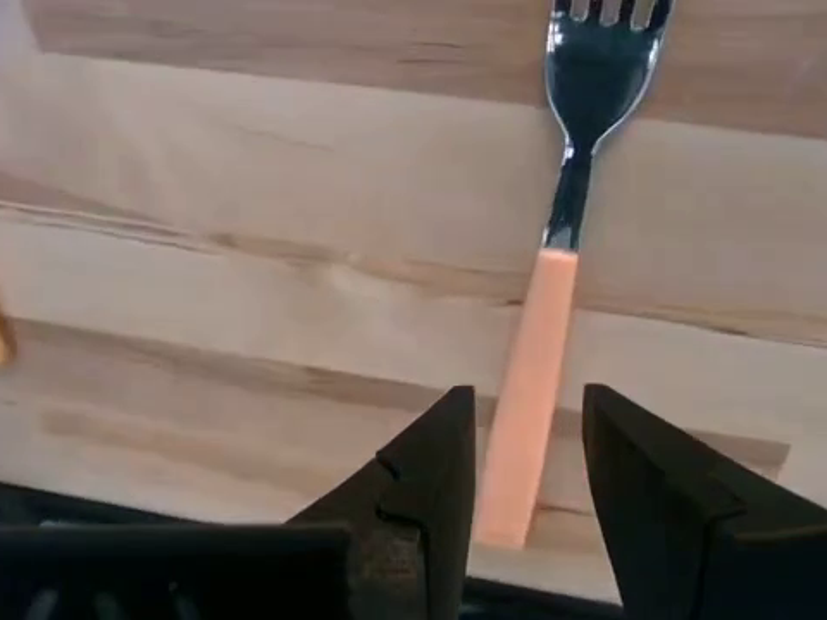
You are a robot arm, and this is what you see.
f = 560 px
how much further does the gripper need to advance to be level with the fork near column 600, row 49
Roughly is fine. 4cm
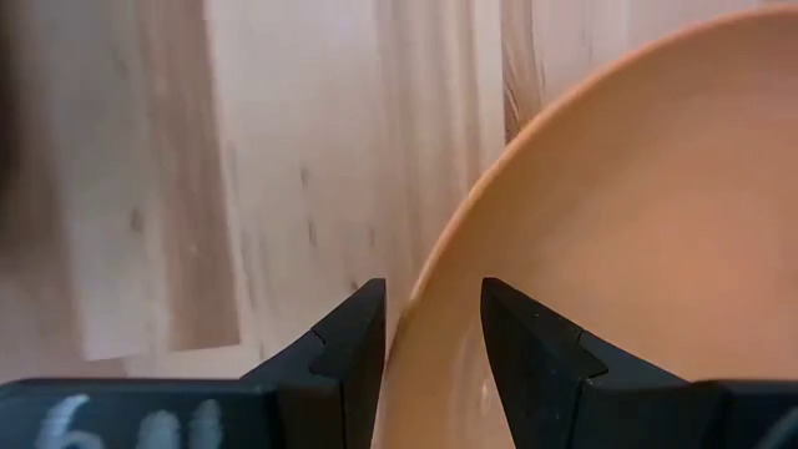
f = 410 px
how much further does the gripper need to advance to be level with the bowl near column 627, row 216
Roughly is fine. 3cm
